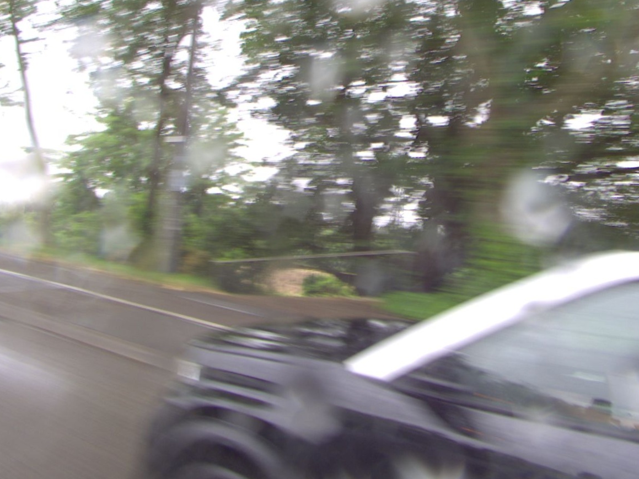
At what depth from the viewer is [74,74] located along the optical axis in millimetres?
15636

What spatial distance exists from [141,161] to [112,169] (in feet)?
6.42

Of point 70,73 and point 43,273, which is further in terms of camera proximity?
point 70,73

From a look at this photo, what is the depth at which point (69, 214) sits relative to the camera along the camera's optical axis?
3766cm

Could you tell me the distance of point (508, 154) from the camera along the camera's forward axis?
836cm

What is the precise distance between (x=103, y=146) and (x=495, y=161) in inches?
1336

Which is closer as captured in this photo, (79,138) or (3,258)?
(3,258)

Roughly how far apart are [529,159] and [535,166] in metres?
0.15

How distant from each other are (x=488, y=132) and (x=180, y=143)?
6381 millimetres

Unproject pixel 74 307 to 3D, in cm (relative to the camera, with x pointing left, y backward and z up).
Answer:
(360, -816, -97)

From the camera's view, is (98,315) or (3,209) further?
(3,209)

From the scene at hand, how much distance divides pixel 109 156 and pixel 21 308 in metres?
30.9

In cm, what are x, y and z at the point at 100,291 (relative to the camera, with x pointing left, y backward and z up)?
(381, -966, -88)

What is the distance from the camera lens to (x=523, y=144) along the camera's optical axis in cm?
830

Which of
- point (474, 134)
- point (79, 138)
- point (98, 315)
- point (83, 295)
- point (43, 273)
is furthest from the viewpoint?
point (79, 138)

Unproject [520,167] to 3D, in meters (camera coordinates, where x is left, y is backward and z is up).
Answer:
(-3.08, -8.19, 1.06)

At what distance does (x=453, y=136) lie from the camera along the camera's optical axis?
49.9 feet

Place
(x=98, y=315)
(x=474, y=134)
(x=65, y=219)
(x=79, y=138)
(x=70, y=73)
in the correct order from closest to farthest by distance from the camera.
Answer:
(x=98, y=315) < (x=474, y=134) < (x=70, y=73) < (x=65, y=219) < (x=79, y=138)

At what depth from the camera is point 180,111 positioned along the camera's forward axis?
11.6 m

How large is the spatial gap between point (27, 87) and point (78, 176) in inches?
958

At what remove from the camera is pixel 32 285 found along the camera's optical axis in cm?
978

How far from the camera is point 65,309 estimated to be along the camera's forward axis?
26.5 feet

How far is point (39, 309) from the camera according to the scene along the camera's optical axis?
7.88 metres
